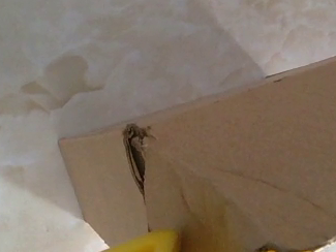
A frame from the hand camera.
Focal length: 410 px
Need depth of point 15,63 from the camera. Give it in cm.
23.6 cm
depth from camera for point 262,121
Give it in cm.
9.7 cm
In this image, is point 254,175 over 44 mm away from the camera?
yes
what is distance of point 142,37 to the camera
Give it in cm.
26.2 cm
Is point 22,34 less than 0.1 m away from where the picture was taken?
no
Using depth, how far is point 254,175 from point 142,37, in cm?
19.4 cm
